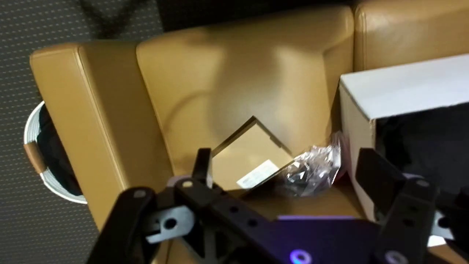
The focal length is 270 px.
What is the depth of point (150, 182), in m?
0.682
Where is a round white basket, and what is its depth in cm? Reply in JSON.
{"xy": [31, 128], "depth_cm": 91.5}
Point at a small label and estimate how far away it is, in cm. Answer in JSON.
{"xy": [266, 169], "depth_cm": 79.9}
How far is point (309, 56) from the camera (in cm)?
70.2
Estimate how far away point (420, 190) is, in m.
0.112
